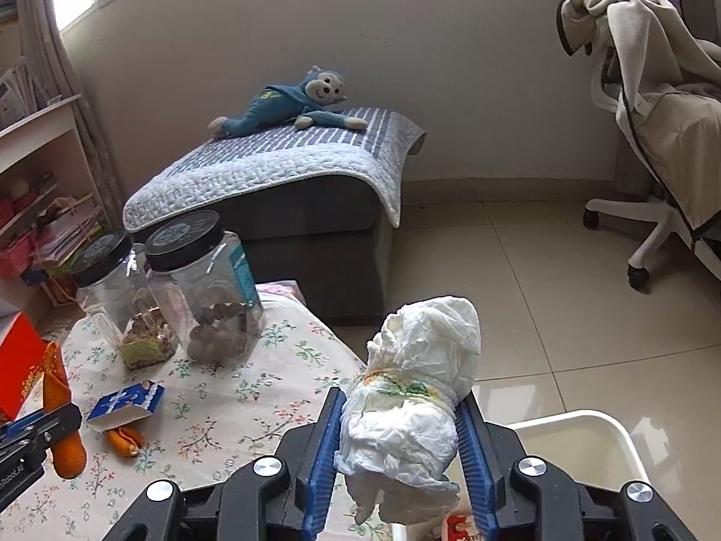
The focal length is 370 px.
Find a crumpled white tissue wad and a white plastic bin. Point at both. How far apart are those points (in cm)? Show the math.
Crumpled white tissue wad: pixel (415, 396), depth ≈ 9.8 cm
White plastic bin: pixel (610, 432), depth ≈ 29.2 cm
Difference in the image plane ≈ 21.4 cm
Depth difference = 29.2 - 9.8 = 19.4 cm
Distance = sqrt(difference in the image plane^2 + depth difference^2) = sqrt(21.4^2 + 19.4^2) = 28.9 cm
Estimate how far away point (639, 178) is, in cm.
103.5
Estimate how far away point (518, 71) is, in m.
0.932
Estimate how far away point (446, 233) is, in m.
1.078
